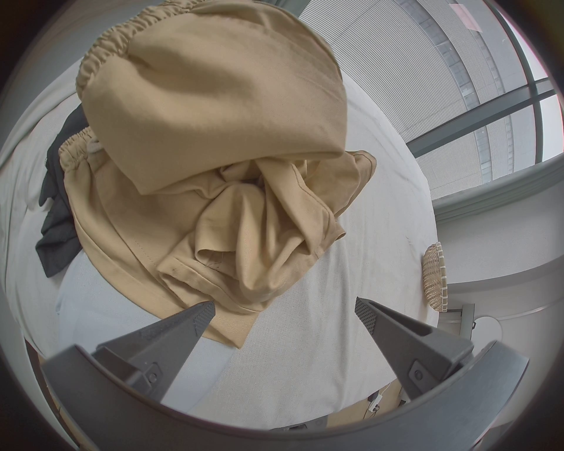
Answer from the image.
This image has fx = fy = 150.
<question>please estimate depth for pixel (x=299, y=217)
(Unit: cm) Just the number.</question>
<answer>10.3</answer>
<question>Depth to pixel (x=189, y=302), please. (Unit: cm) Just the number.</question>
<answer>9.7</answer>
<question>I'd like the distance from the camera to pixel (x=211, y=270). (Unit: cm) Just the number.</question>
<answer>10.0</answer>
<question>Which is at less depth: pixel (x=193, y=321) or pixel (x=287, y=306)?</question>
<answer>pixel (x=193, y=321)</answer>
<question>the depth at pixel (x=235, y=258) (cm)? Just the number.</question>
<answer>10.6</answer>
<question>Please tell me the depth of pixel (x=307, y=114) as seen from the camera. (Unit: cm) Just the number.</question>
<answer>6.6</answer>
